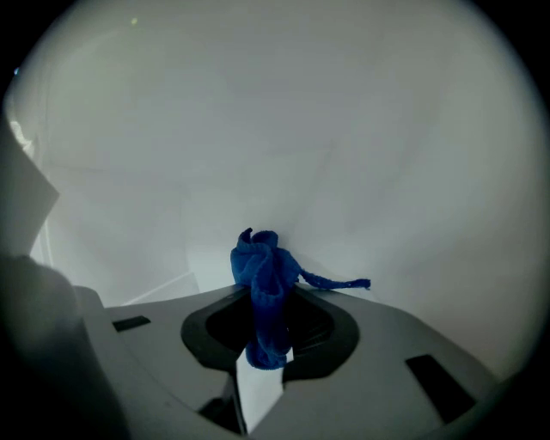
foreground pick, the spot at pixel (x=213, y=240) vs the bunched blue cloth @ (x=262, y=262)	bunched blue cloth @ (x=262, y=262)
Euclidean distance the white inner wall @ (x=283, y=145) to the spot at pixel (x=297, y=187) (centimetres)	4.4
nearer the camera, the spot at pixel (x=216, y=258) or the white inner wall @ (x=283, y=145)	white inner wall @ (x=283, y=145)
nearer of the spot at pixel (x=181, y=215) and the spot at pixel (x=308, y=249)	spot at pixel (x=308, y=249)
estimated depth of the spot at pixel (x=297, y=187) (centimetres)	12.1
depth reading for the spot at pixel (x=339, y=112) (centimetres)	10.0
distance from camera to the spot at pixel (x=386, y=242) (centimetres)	10.1
